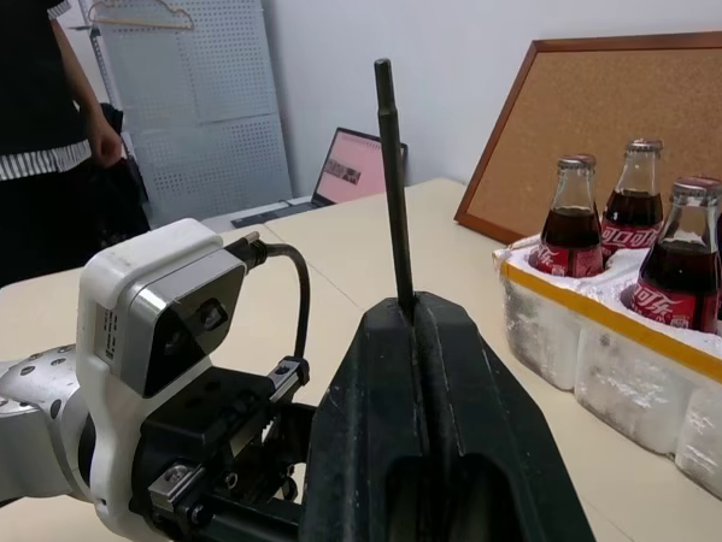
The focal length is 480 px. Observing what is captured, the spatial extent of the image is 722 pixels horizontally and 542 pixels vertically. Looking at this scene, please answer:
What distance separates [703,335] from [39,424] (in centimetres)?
35.1

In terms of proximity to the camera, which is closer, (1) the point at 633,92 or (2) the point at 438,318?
(2) the point at 438,318

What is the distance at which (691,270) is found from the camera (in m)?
0.30

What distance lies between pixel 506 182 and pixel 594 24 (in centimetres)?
23.3

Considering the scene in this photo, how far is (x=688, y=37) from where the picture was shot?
0.51 metres

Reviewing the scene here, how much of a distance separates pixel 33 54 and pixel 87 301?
1.02 m

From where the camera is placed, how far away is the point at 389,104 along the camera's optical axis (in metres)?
0.09

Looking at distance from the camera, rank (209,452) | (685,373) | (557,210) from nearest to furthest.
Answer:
(209,452) → (685,373) → (557,210)

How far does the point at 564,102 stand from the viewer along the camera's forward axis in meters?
0.63

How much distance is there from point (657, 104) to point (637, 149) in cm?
19.6

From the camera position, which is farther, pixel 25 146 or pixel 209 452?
pixel 25 146

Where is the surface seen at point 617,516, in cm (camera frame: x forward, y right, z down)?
(29.3, 16.0, 15.3)

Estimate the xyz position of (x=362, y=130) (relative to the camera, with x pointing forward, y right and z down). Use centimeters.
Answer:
(118.6, 0.3, -35.0)

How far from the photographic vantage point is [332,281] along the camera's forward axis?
60.4 centimetres

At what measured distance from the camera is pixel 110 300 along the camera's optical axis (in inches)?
5.21

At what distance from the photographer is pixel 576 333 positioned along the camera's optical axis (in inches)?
14.02

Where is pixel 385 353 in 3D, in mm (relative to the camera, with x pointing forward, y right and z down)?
(74, 4, 13)

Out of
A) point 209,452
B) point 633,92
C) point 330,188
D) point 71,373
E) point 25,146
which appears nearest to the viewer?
point 209,452

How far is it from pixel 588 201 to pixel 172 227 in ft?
1.07

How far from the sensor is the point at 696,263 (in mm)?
299

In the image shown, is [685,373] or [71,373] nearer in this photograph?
[71,373]

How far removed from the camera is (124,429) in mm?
154

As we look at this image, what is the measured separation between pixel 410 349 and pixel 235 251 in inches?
4.44
